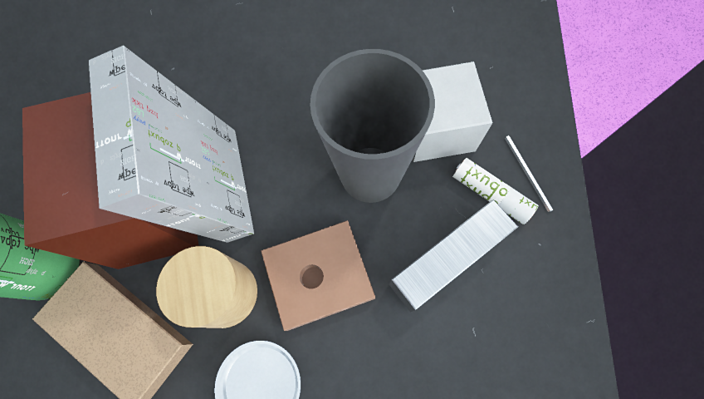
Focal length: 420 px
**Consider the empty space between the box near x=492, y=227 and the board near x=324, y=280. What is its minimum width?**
1.4 centimeters

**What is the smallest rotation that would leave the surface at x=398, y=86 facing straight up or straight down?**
84 degrees

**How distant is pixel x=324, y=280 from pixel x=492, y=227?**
12.5 centimeters

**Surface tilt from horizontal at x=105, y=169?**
13 degrees

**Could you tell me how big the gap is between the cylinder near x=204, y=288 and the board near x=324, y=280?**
1.3 centimeters

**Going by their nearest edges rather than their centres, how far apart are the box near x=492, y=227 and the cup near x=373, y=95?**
5.1 centimeters

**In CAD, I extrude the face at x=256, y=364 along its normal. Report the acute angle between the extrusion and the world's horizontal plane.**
90 degrees

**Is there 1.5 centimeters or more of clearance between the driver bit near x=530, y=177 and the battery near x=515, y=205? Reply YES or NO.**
NO

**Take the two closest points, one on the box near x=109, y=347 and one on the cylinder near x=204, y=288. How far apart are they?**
1.6 centimeters

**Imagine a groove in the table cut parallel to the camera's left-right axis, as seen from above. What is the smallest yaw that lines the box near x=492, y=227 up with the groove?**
37 degrees

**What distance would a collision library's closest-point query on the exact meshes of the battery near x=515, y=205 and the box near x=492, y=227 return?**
0.8 centimeters

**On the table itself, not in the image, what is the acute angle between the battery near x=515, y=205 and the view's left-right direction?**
38 degrees

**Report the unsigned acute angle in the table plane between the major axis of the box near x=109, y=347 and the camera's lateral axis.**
36 degrees

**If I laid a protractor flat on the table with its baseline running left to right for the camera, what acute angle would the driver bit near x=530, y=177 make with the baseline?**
67 degrees

